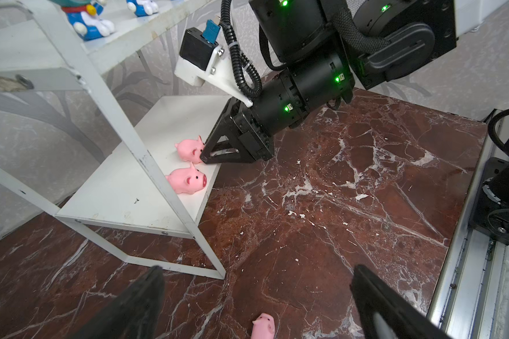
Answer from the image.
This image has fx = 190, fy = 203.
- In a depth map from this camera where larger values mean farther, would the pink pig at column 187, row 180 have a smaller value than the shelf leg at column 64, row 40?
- no
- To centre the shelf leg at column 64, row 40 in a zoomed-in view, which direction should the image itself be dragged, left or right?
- right
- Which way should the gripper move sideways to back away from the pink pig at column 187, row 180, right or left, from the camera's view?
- right
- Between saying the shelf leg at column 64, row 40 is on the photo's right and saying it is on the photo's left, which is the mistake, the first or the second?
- the first
